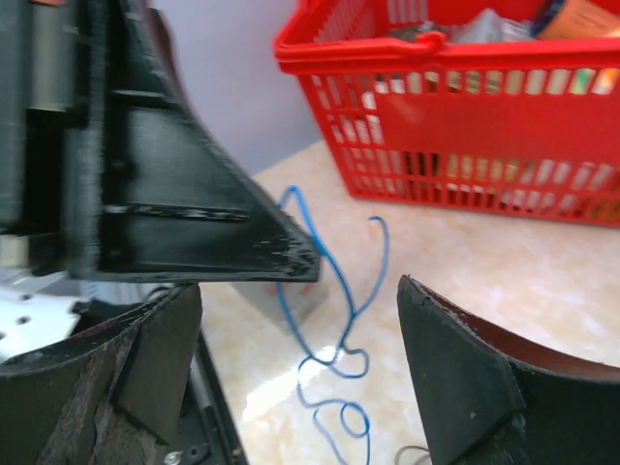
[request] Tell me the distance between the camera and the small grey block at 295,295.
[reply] roughly 43.4 cm
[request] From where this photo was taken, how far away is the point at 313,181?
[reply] roughly 58.0 cm
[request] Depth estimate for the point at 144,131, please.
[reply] roughly 12.7 cm
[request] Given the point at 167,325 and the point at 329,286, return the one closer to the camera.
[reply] the point at 167,325
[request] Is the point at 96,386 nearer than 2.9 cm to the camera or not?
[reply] no
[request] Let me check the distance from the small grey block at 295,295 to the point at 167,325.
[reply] roughly 33.3 cm
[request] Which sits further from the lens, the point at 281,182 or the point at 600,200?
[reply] the point at 281,182
